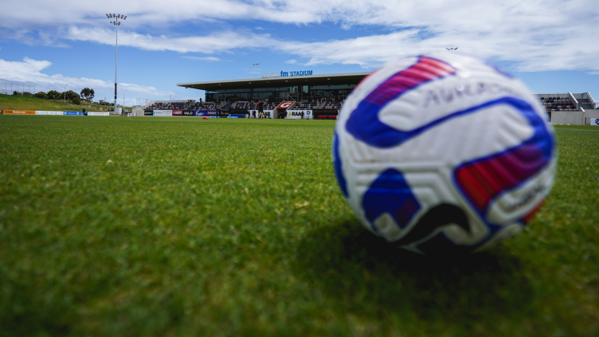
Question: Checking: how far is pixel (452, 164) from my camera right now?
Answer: 37.3 cm

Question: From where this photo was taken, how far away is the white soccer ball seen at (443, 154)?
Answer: 37.7 cm

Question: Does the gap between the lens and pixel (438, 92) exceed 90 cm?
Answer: no

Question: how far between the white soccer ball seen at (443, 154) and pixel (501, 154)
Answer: 5.2 cm

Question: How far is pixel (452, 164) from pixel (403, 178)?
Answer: 4.8 cm

